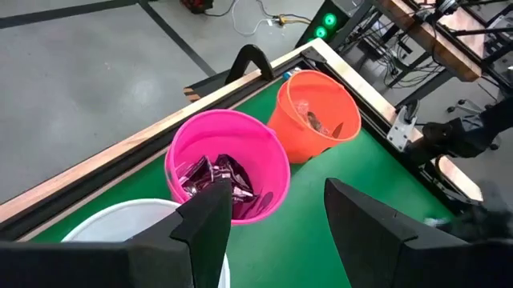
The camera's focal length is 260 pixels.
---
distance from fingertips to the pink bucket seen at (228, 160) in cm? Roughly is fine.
It measures 29 centimetres.
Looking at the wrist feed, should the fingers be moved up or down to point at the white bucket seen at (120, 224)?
Shift down, then it points at the white bucket seen at (120, 224).
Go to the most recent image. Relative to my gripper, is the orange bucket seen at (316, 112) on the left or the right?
Going by the photo, right.
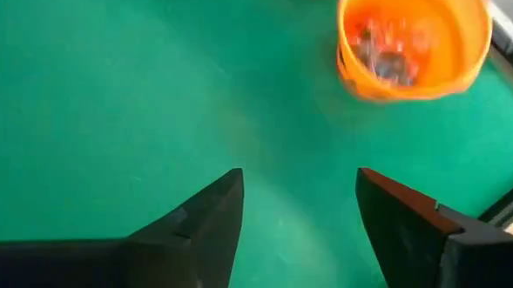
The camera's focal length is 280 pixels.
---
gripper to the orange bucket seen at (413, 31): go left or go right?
Right!
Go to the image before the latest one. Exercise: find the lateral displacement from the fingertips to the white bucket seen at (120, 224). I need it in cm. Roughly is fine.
I'd say 14 centimetres to the left.
